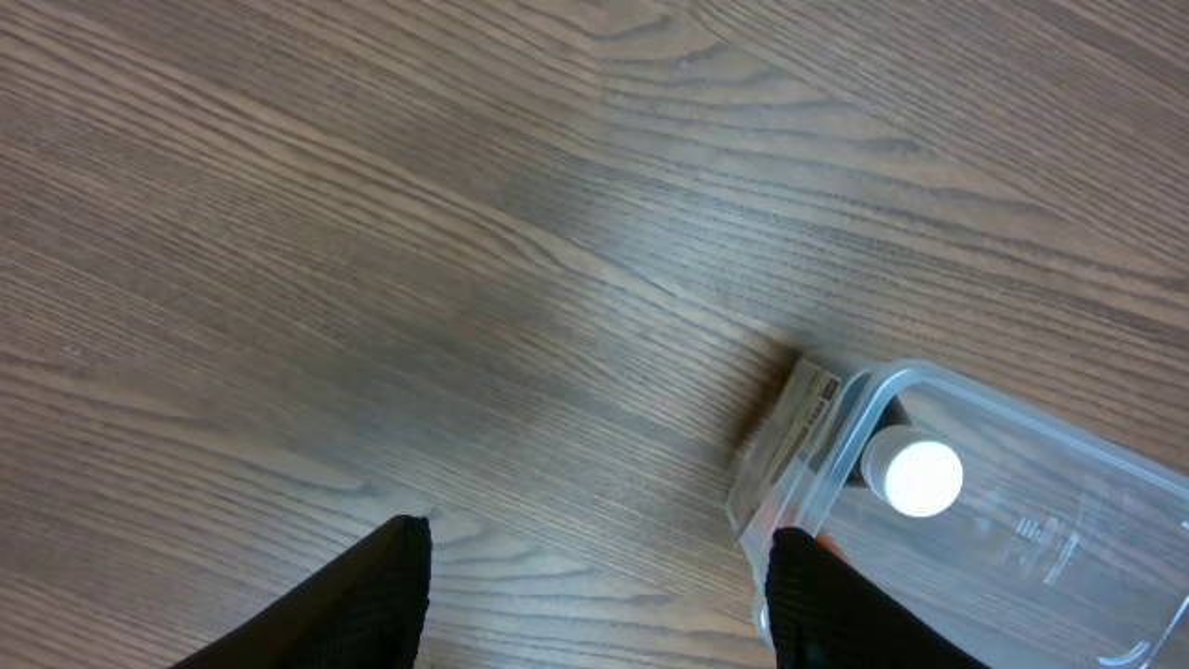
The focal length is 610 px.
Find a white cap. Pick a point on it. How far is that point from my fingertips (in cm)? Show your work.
Where the fingertips would meet: pixel (590, 550), depth ≈ 9.5 cm
White cap: pixel (911, 465), depth ≈ 21.8 cm
Ahead = object depth - fingertip depth = 21.8 - 9.5 = 12.3 cm
Right of the fingertips ≈ 11.5 cm
Down from the fingertips ≈ 1.3 cm
Distance = sqrt(ahead^2 + right^2 + down^2) = sqrt(12.3^2 + 11.5^2 + 1.3^2) = 16.9 cm
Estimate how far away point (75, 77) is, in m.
0.28
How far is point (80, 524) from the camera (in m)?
0.32
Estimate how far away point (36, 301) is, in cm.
29.8
